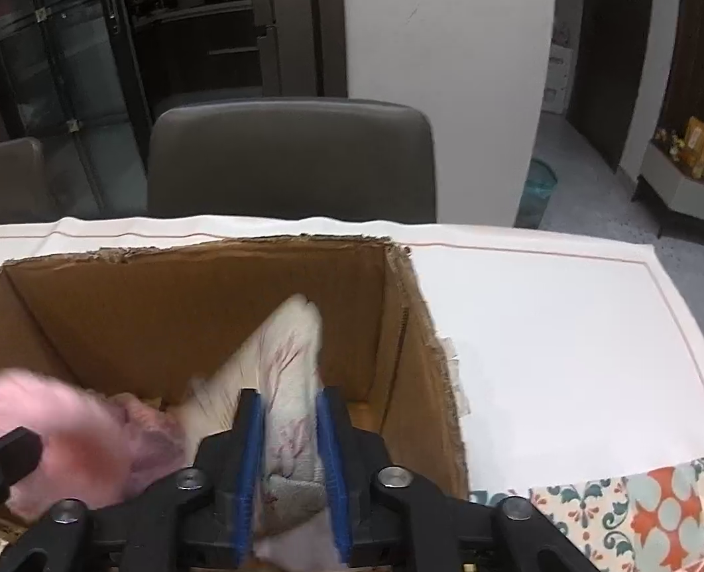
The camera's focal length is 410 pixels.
What is the true 3D distance from the printed fabric pouch at (283,367) to pixel (132,333)?
14 centimeters
Distance of the printed fabric pouch at (283,367) from the lens?
13 centimeters
How much more distant than pixel (132,333) is pixel (577,87)?
237 centimeters
Depth to pixel (218,78), please.
284 centimeters
depth from camera for pixel (579,6)
225 centimeters
